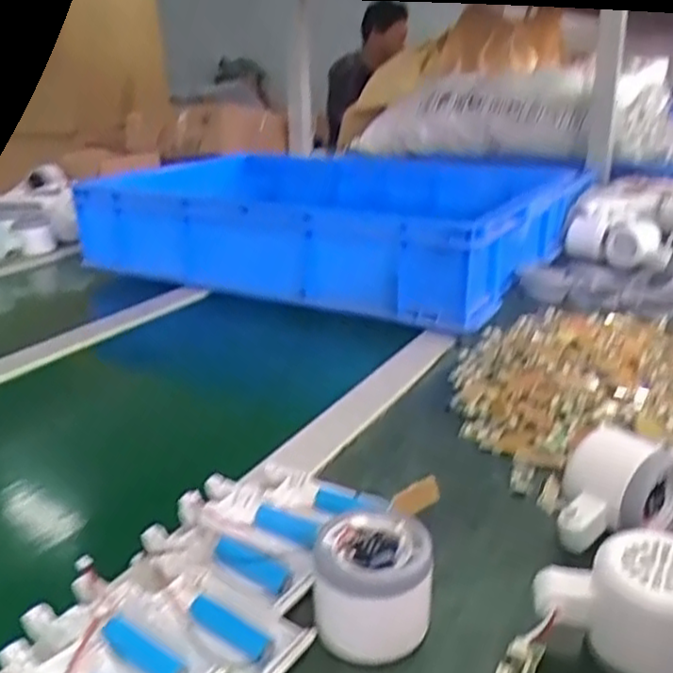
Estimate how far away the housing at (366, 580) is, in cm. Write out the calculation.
Edges: (370, 511), (370, 666)
Physical size ≈ 7.9 cm
Size in the image = 666 − 511 = 155 px
Focal length ≈ 710 px
Depth = focal length × physical size ÷ size in the image = 710 × 7.9 ÷ 155 = 36.2 cm
